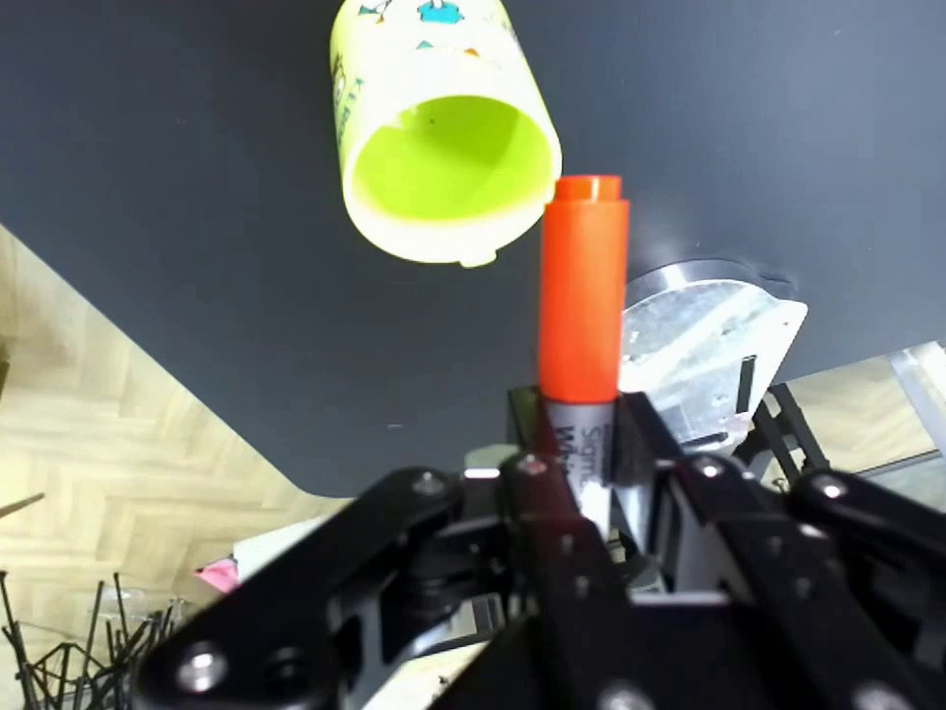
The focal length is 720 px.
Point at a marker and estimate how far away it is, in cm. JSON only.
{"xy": [586, 213], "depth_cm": 15.0}
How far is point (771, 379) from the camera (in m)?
0.59
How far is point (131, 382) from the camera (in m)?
1.70
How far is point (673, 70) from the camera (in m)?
0.36
